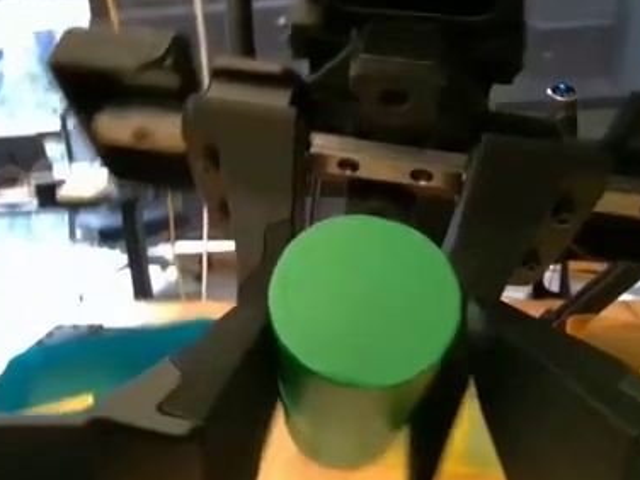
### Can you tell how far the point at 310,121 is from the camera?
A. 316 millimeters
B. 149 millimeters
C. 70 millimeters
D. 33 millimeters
B. 149 millimeters

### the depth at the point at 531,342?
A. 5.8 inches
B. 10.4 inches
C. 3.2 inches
C. 3.2 inches

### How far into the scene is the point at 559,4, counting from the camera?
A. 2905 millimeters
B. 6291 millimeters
A. 2905 millimeters

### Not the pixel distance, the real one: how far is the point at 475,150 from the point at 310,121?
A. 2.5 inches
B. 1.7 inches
B. 1.7 inches

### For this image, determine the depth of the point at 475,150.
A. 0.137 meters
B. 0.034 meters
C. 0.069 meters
A. 0.137 meters

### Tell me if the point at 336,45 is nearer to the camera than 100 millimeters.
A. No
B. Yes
A. No

